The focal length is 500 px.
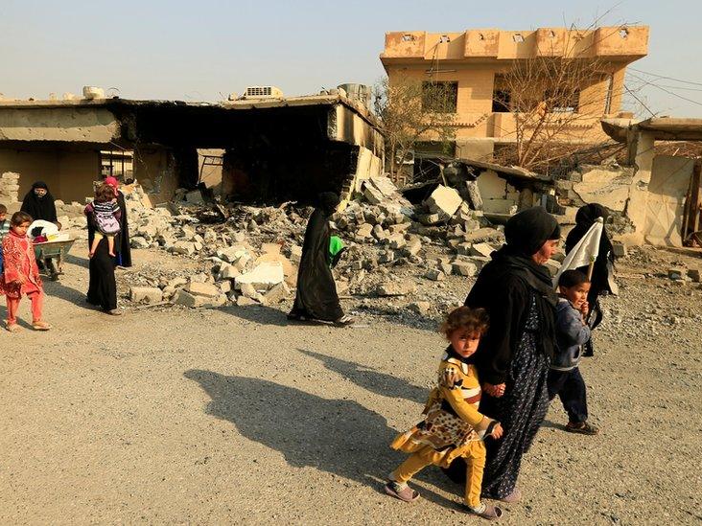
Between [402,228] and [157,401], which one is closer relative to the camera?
[157,401]

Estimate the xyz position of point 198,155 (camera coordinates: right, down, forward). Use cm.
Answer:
(-480, -338, 1587)

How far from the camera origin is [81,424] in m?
3.19

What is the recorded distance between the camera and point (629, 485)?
271 cm

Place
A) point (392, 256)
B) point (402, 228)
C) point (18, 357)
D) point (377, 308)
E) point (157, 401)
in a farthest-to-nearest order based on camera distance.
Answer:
point (402, 228) > point (392, 256) > point (377, 308) > point (18, 357) > point (157, 401)

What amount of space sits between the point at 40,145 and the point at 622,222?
631 inches

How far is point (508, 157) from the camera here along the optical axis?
55.3 feet

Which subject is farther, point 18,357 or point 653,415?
point 18,357

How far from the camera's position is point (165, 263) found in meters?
8.29

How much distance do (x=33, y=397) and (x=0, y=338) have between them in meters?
1.54

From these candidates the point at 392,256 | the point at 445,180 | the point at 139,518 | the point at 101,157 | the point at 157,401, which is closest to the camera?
the point at 139,518

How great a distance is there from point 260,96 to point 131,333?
8.37 metres

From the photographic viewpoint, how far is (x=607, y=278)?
3.99 metres

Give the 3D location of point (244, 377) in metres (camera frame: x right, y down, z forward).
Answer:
(-0.86, 0.92, 4.06)

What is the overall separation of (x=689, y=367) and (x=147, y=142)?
12.7 metres

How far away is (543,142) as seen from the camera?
16.6 m

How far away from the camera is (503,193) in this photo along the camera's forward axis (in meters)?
11.6

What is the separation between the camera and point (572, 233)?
4237mm

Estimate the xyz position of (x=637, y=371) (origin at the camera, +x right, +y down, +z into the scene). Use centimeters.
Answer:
(256, 97, 445)

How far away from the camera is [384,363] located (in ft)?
14.7

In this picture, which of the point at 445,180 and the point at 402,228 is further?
the point at 445,180

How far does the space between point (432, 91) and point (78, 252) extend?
1609cm

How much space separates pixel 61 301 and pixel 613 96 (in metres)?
22.1
